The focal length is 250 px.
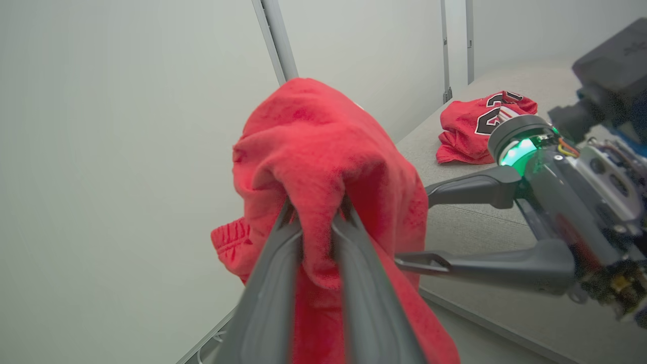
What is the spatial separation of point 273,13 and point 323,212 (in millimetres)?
724

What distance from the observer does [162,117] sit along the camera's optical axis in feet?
1.640

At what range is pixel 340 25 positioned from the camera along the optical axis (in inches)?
31.96

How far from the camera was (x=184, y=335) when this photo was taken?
0.597 meters

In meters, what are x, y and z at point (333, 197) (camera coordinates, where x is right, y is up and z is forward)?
(0.003, -0.008, 0.079)

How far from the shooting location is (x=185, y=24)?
1.645ft

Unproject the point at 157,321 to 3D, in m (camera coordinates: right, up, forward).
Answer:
(-0.381, -0.340, 0.547)

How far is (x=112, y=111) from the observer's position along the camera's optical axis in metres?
0.442

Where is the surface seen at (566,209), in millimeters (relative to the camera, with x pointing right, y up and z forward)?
(118, -18, 115)

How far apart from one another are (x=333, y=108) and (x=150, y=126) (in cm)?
52.9

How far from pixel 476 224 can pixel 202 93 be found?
23.57 inches

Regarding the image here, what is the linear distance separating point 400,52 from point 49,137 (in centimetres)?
116.9

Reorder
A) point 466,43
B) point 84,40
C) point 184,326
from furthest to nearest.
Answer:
point 466,43
point 184,326
point 84,40

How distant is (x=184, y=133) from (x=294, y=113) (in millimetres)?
522

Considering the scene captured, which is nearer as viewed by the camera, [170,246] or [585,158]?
[585,158]

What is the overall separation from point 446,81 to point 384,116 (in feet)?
2.379

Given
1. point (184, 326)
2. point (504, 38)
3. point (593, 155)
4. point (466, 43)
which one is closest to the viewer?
point (593, 155)

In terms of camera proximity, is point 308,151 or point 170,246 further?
point 170,246

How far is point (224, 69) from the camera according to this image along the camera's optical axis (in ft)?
1.883

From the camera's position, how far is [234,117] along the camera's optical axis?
609 millimetres

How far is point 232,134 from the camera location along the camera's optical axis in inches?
24.06

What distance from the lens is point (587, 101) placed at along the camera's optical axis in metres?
0.090

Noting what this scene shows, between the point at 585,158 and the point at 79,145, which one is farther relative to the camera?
the point at 79,145
